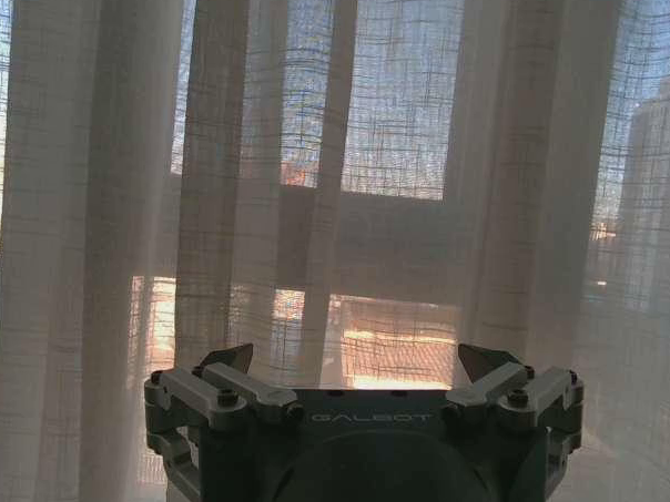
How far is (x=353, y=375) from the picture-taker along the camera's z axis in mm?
441

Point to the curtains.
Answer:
(219, 205)

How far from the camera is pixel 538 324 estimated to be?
0.40m

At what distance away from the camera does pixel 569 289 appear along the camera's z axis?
0.41 metres

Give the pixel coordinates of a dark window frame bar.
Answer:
(363, 232)

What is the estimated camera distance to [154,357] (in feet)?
1.25

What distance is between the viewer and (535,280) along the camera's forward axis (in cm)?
40.2
